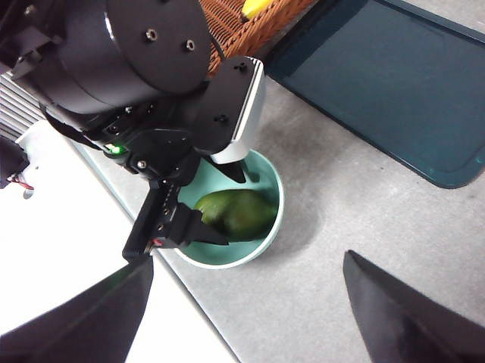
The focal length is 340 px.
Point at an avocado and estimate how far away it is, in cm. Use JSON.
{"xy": [239, 212], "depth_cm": 31.1}
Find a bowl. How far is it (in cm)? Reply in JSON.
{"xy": [220, 261], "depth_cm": 31.4}
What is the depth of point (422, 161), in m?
0.33
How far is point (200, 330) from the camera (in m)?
0.33
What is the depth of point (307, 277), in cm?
32.4
